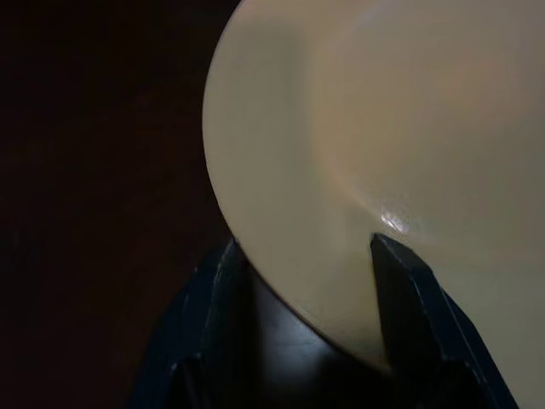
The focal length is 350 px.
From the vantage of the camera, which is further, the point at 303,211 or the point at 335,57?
the point at 335,57

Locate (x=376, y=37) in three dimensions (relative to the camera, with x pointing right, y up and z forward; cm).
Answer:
(4.0, 6.7, 13.6)

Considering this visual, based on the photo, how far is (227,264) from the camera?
0.301ft

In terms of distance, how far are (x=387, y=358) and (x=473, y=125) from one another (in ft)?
0.277

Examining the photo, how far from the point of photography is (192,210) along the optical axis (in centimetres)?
12.6

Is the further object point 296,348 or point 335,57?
point 335,57

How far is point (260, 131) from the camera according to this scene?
12.2 centimetres

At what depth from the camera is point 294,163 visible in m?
0.121

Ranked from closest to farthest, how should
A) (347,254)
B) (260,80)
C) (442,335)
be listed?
1. (442,335)
2. (347,254)
3. (260,80)

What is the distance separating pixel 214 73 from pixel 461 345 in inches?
4.33

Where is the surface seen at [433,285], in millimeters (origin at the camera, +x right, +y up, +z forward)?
(36, -18, 79)

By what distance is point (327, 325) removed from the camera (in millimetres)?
92

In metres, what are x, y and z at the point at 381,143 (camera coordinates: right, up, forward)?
(0.038, 0.022, 0.123)

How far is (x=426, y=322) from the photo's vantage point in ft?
0.238

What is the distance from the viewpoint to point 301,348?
11.0 centimetres

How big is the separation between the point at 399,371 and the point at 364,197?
5.6 centimetres

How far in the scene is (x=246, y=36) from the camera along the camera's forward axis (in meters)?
0.131

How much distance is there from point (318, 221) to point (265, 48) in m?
0.071

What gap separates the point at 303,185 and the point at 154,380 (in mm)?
74

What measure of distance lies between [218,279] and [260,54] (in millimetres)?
90

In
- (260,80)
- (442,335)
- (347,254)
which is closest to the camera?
(442,335)

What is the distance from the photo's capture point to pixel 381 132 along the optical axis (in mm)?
124
